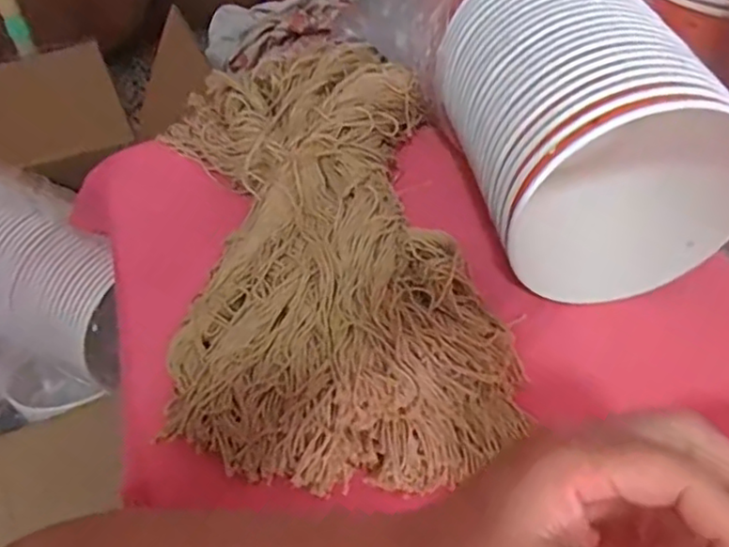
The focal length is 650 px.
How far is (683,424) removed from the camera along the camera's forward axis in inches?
8.62

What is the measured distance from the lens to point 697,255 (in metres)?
0.450

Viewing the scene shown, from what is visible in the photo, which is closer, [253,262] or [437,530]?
[437,530]

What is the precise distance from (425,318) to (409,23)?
31.6cm

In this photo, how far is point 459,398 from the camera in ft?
1.253

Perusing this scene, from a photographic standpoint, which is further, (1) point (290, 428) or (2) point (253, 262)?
(2) point (253, 262)

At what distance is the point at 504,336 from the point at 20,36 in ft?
4.903

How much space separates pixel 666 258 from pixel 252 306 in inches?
11.59

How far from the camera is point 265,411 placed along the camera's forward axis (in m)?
0.380

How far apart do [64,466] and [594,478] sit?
2.459ft

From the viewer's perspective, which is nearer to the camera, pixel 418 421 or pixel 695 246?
pixel 418 421

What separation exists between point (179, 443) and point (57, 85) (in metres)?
0.962

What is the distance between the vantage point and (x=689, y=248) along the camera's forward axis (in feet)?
1.484

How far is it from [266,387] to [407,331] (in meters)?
0.089

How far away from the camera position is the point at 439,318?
15.71 inches

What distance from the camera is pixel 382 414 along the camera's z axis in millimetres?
376

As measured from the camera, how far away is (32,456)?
78.4 cm

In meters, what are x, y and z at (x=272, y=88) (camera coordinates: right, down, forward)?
(-0.078, -0.159, 0.568)

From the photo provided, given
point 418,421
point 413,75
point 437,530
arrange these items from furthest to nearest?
1. point 413,75
2. point 418,421
3. point 437,530

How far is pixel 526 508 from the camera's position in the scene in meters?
0.202

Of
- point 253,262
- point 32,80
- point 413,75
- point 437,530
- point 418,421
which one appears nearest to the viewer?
point 437,530

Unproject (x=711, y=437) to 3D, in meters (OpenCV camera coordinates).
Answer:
(0.118, 0.056, 0.216)

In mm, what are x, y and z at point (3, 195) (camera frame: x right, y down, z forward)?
(-412, -90, 776)
